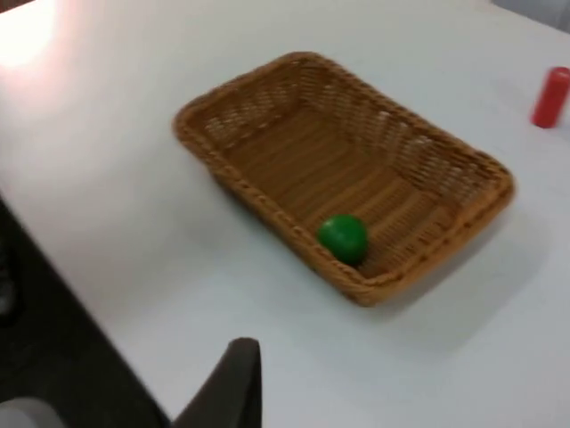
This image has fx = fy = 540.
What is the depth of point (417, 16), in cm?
76.0
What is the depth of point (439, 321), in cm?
43.5
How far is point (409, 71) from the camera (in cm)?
67.1
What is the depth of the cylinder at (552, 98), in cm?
54.8
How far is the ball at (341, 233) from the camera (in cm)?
44.7
